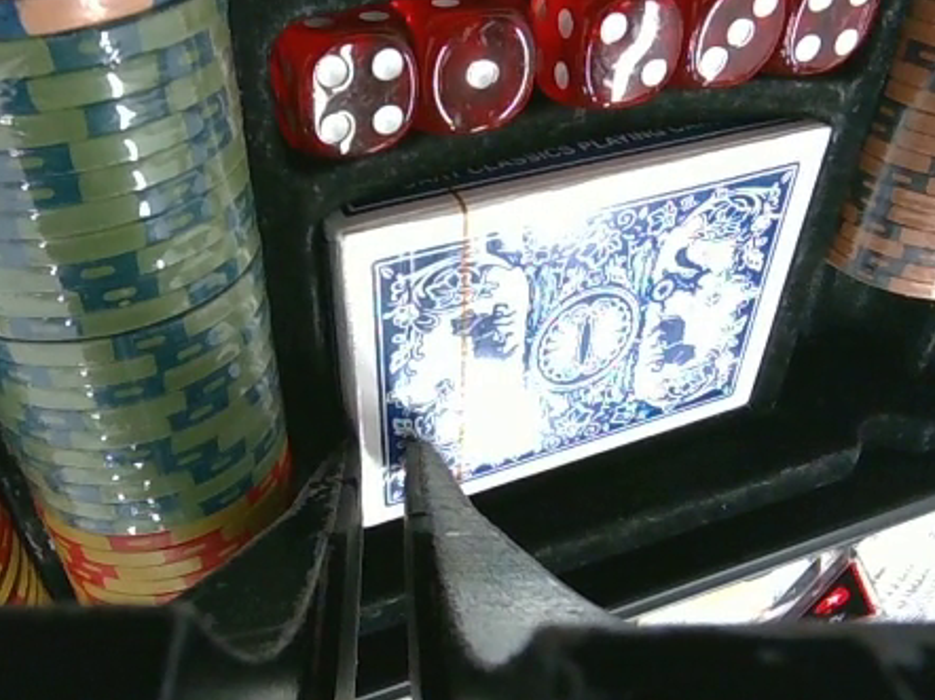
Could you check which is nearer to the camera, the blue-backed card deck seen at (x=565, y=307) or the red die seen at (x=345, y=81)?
the red die
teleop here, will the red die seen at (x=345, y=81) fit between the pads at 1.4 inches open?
yes
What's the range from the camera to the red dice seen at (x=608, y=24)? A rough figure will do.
5 inches
